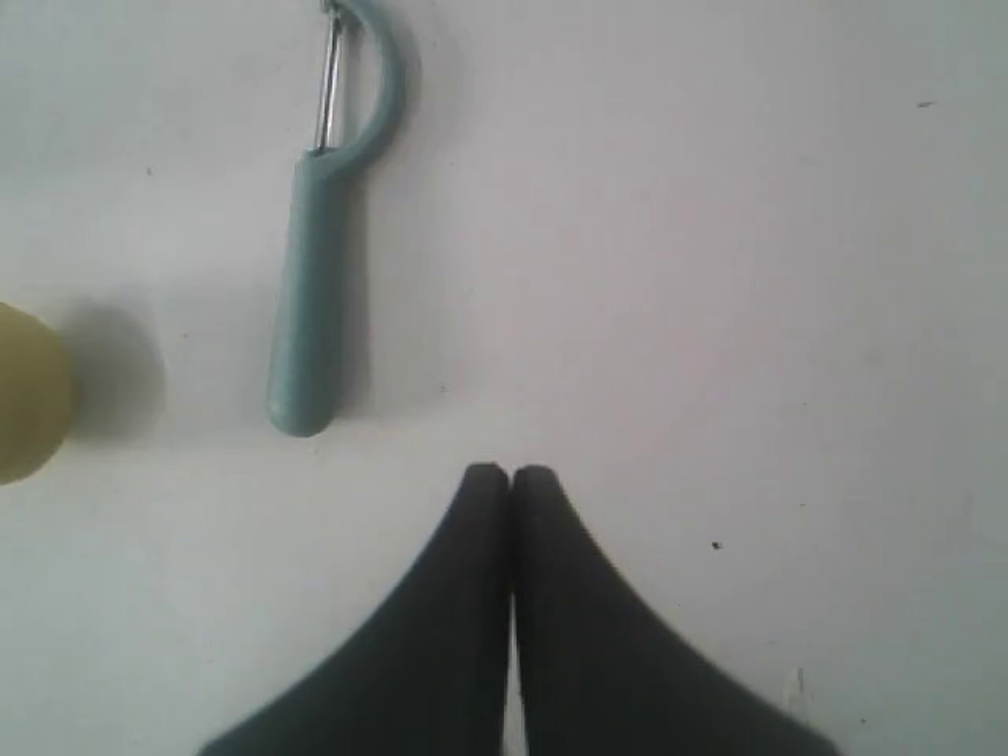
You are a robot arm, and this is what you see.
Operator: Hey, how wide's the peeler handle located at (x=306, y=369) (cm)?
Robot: 2.2 cm
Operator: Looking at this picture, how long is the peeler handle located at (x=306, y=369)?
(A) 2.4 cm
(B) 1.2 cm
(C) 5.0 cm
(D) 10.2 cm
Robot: (D)
